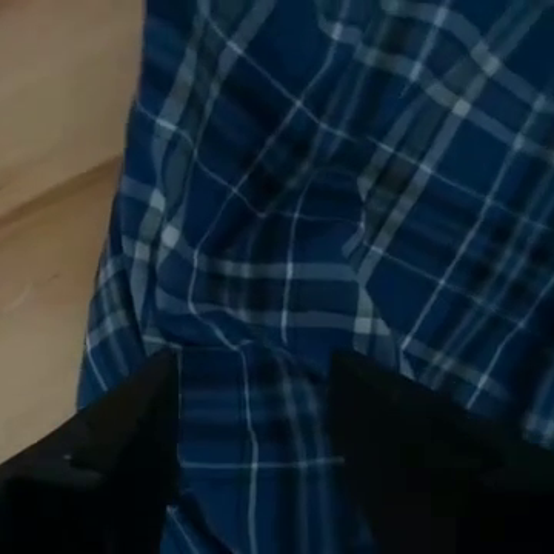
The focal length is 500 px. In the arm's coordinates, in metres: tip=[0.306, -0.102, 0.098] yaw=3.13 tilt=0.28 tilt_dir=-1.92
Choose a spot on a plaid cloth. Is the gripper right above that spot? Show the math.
Plaid cloth: at (410, 197)
Spot straight below the gripper: (213, 305)
Offset right in the picture ~ 0.079 m
Offset up in the picture ~ 0.046 m
Picture right, in the arm's axes = (cos(yaw), sin(yaw)) = (cos(3.13), sin(3.13)) = (-1.000, 0.012)
Picture up, in the arm's axes = (-sin(yaw), cos(yaw)) = (-0.012, -1.000)
Move = offset right * picture right + offset up * picture up = 0.079 * (-1.000, 0.012) + 0.046 * (-0.012, -1.000) = (-0.080, -0.045) m
New position = tip + move = (0.306, -0.102) + (-0.080, -0.045) = (0.226, -0.147) m
Length of the move = sqrt((-0.080)**2 + (-0.045)**2) = 0.092 m
Lined up (within 0.02 m)? 0.092 >= 0.02, so no
